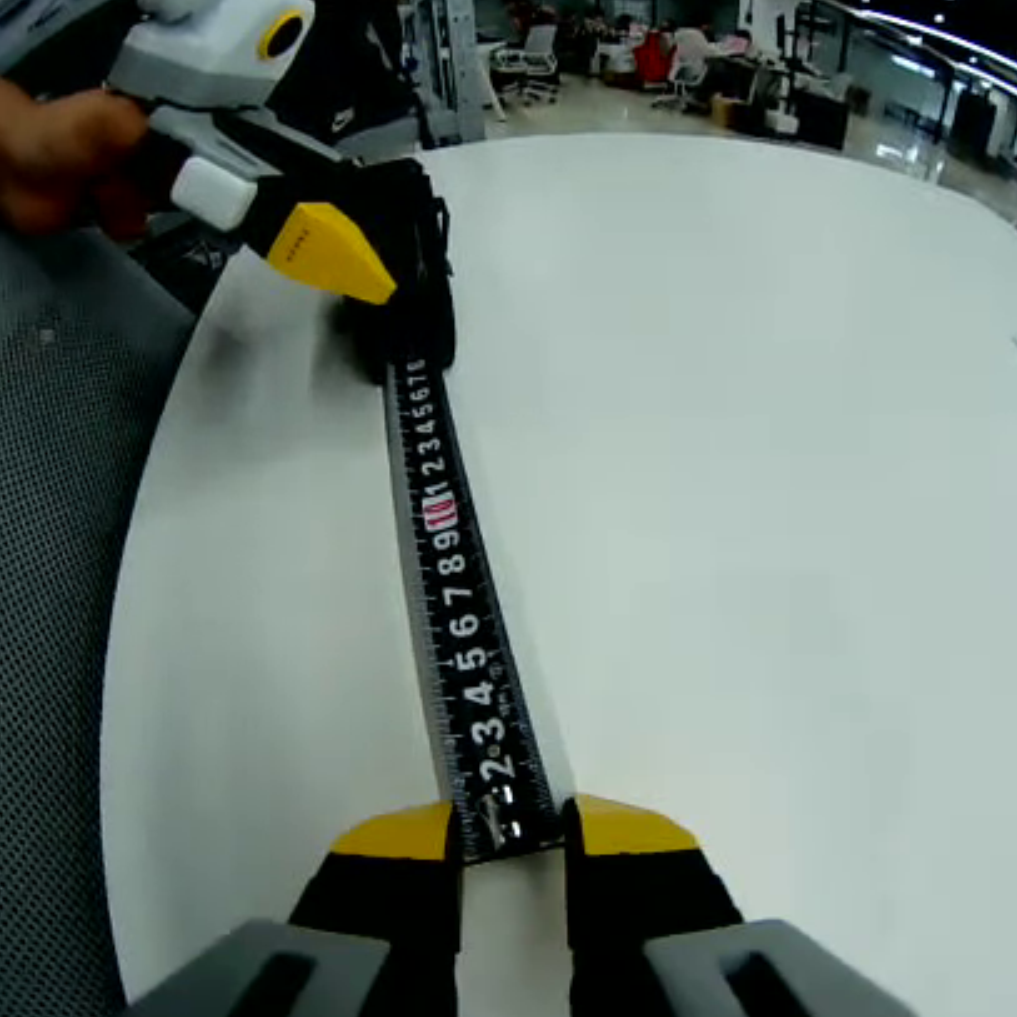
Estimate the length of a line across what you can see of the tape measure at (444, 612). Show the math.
Actual span ≈ 2.5 cm
Edges: (410, 622), (495, 599)
Apparent span = sqrt((495 - 410)^2 + (622 - 599)^2) = 88 px
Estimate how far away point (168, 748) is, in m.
0.137
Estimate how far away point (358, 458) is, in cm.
19.7
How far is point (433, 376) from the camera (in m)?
0.199
